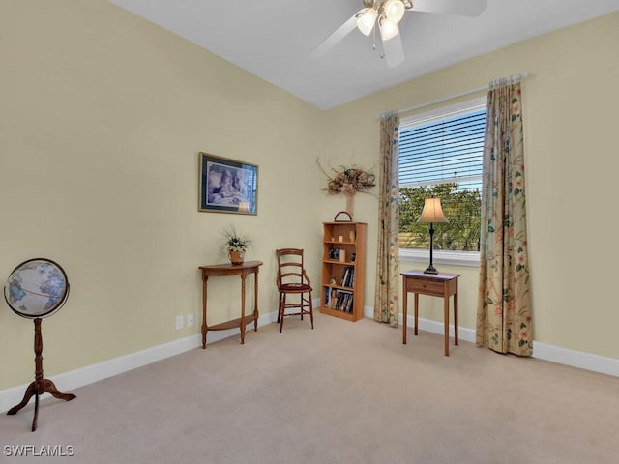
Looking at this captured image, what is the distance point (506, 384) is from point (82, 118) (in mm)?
3832

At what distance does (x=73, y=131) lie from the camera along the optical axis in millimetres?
2080

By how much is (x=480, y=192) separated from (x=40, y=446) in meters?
3.98

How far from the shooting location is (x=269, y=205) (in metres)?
3.59

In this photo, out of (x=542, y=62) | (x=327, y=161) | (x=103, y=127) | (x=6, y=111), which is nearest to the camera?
(x=6, y=111)

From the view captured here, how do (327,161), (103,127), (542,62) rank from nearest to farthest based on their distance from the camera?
(103,127), (542,62), (327,161)

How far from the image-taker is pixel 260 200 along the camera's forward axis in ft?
11.4

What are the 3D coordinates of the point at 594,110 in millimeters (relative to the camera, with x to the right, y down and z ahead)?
(2438, -1039, 2383)

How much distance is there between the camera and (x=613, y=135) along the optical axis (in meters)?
2.30

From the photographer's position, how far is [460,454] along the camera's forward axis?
1462mm

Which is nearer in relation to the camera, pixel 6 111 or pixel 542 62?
pixel 6 111

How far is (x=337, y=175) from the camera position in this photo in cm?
413

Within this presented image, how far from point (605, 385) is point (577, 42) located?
287 centimetres

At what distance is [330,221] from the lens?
4242mm

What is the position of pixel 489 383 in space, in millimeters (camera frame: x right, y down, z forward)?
(1397, 1172, 2156)

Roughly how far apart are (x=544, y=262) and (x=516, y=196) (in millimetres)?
656

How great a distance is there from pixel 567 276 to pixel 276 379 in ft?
8.82

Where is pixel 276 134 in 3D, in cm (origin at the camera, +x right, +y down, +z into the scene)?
(-44, -127, 364)

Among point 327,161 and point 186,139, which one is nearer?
point 186,139

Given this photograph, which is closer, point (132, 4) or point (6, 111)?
point (6, 111)

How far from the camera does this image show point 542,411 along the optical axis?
1.82 m

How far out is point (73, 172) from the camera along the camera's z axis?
2.08m

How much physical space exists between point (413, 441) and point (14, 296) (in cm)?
247
